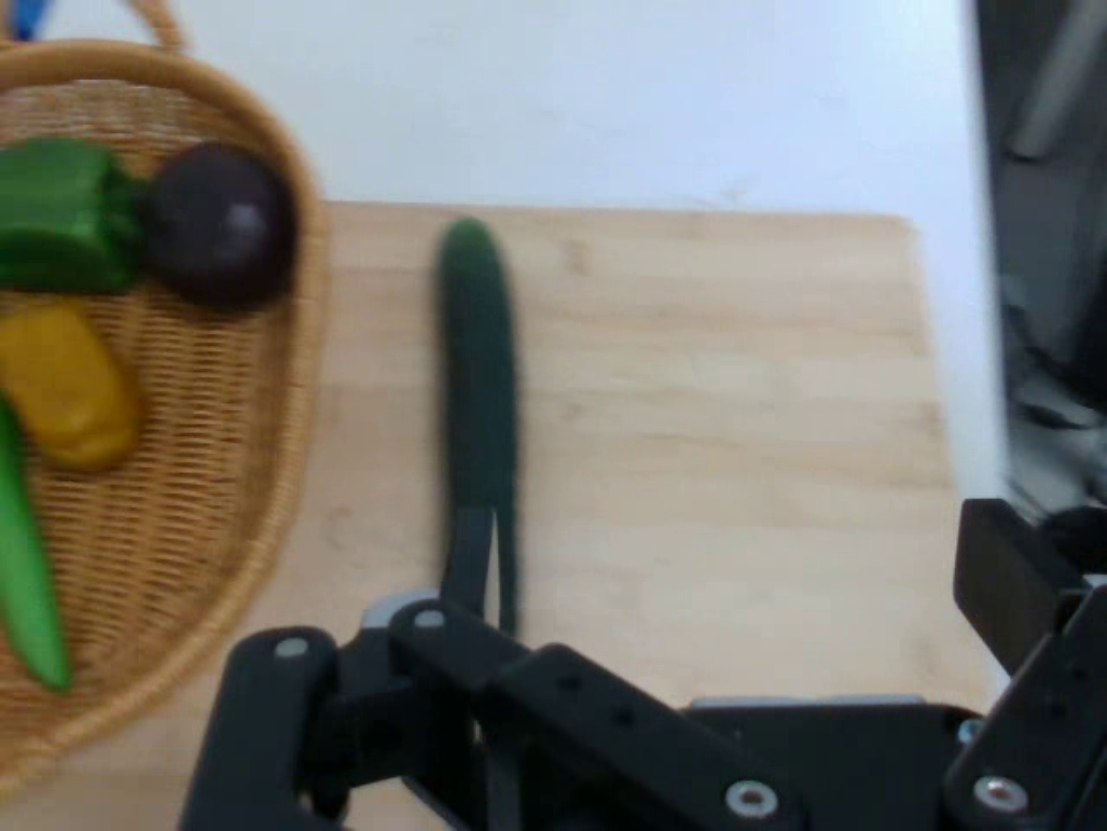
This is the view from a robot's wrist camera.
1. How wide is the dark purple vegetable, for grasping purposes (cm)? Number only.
6.8
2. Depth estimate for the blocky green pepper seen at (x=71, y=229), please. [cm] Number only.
50.8
